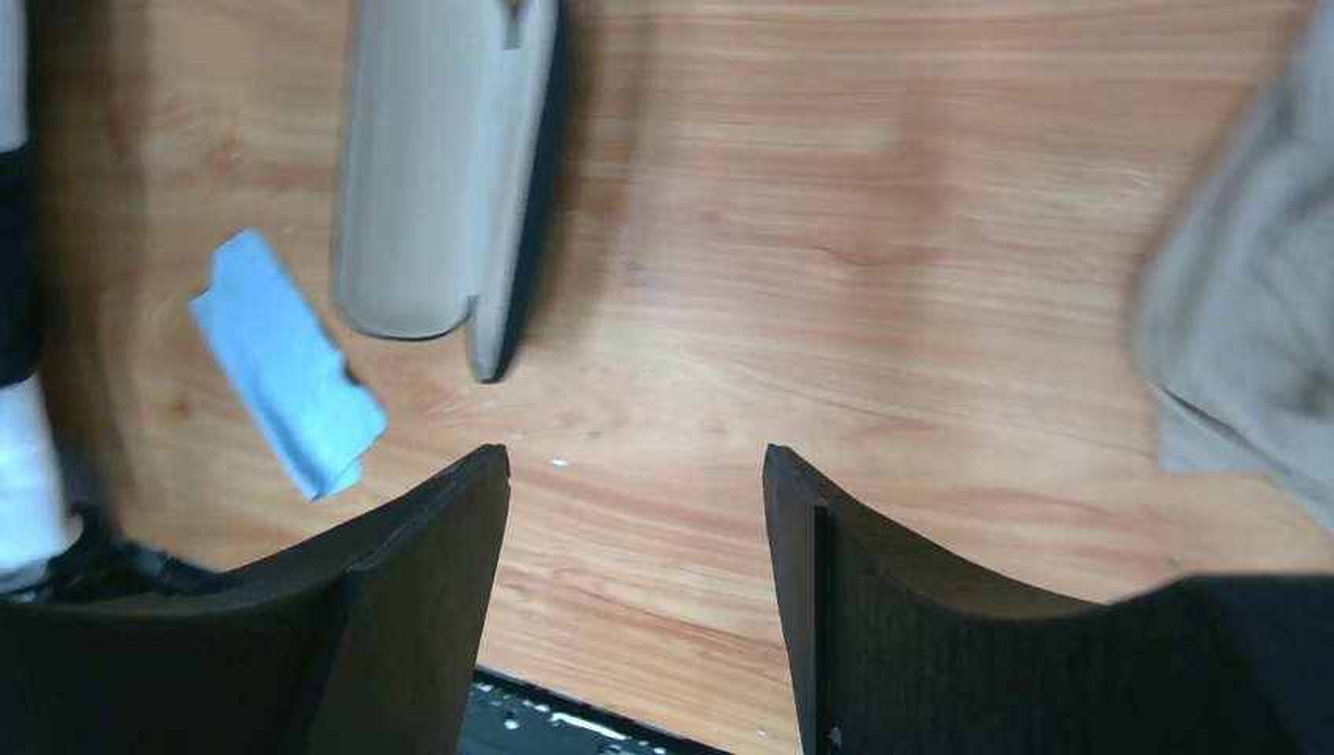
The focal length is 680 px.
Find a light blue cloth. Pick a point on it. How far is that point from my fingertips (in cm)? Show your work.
Where the fingertips would meet: pixel (633, 463), depth ≈ 14.9 cm
Light blue cloth: pixel (321, 420), depth ≈ 38.5 cm
Forward = object depth - fingertip depth = 38.5 - 14.9 = 23.6 cm
Right of the fingertips ≈ -18.8 cm
Down from the fingertips ≈ 0.7 cm
Distance = √(forward² + right² + down²) = √(23.6² + (-18.8)² + 0.7²) = 30.2 cm
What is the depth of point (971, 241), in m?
0.24
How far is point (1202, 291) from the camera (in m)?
0.21
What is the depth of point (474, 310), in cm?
31.8
